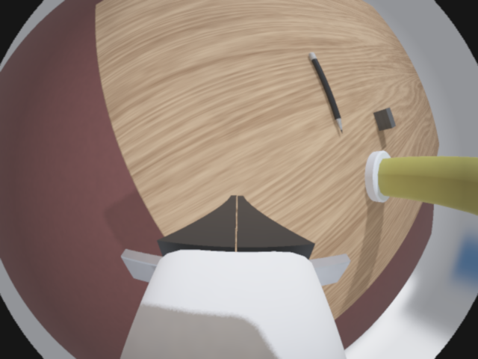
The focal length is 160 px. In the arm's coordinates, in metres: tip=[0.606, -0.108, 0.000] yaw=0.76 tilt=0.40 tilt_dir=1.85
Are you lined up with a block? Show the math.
Block: pixel (385, 119)
Spot straight below the gripper: (229, 193)
Offset right in the picture ≈ 0.275 m
Offset up in the picture ≈ 0.130 m
Picture right, in the arm's axes = (cos(yaw), sin(yaw)) = (cos(0.76), sin(0.76)) = (0.725, 0.689)
Picture up, in the arm's axes = (-sin(yaw), cos(yaw)) = (-0.689, 0.725)
Move = offset right * picture right + offset up * picture up = 0.275 * (0.725, 0.689) + 0.130 * (-0.689, 0.725) = (0.110, 0.284) m
Goal = tip + move = (0.606, -0.108) + (0.110, 0.284) = (0.716, 0.176) m
Length of the move = sqrt(0.110^2 + 0.284^2) = 0.305 m
Lined up (within 0.02 m)? 0.305 >= 0.02, so no
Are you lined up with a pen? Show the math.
Pen: pixel (326, 90)
Spot straight below the gripper: (229, 193)
Offset right in the picture ≈ 0.134 m
Offset up in the picture ≈ 0.145 m
Picture right, in the arm's axes = (cos(yaw), sin(yaw)) = (cos(0.76), sin(0.76)) = (0.725, 0.689)
Picture up, in the arm's axes = (-sin(yaw), cos(yaw)) = (-0.689, 0.725)
Move = offset right * picture right + offset up * picture up = 0.134 * (0.725, 0.689) + 0.145 * (-0.689, 0.725) = (-0.003, 0.197) m
Goal = tip + move = (0.606, -0.108) + (-0.003, 0.197) = (0.603, 0.089) m
Length of the move = sqrt((-0.003)^2 + 0.197^2) = 0.197 m
Lined up (within 0.02 m)? 0.197 >= 0.02, so no
